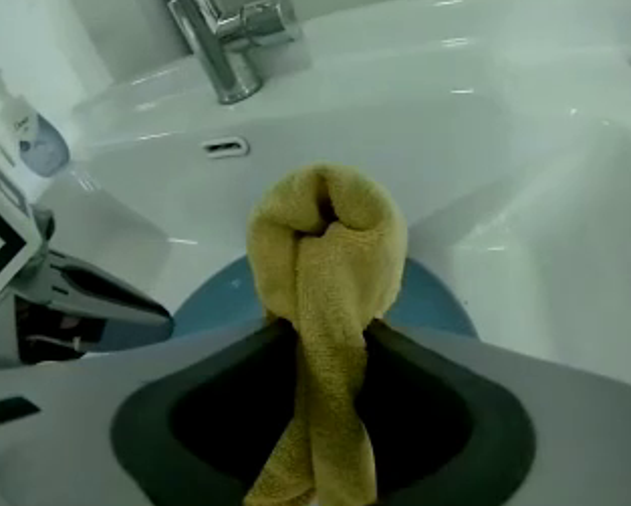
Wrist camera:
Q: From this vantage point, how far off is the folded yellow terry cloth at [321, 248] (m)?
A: 0.098 m
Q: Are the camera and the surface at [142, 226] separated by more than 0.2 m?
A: Yes
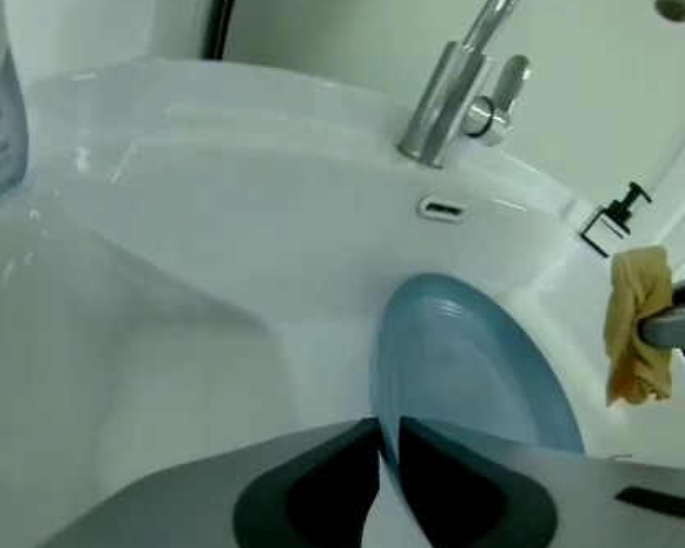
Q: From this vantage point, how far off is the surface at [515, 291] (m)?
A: 0.315 m
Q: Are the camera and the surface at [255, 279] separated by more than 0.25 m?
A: No
